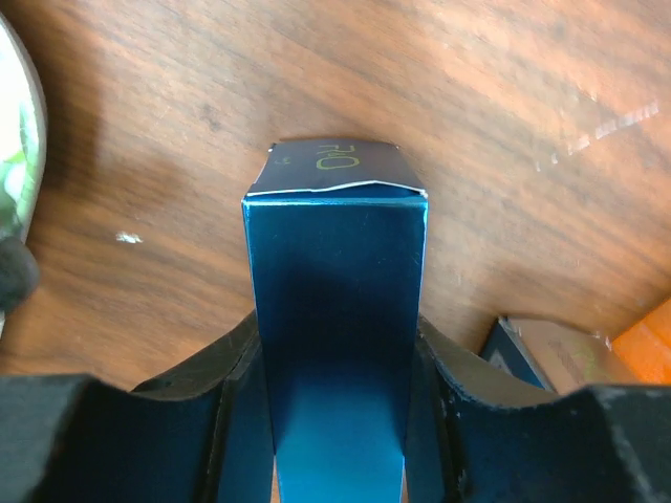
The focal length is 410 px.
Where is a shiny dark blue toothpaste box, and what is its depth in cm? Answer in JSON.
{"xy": [337, 209], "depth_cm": 8.4}
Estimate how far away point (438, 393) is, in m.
0.083
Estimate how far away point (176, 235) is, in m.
0.144
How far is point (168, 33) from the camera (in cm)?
11.5
